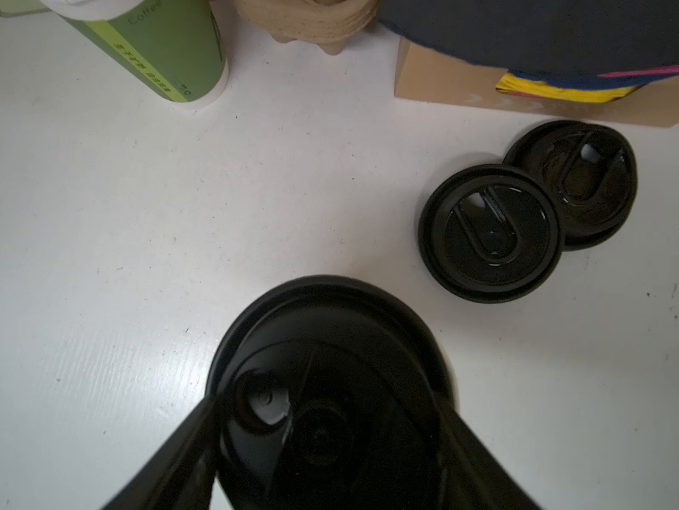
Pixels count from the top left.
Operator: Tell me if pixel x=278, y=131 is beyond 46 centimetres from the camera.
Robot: no
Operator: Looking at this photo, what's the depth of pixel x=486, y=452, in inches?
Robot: 2.6 inches
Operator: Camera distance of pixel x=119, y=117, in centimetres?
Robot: 22.3 centimetres
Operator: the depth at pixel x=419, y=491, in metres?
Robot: 0.077 metres
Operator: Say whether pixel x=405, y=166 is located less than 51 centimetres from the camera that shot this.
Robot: yes
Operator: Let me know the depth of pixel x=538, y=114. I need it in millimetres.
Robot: 224 millimetres
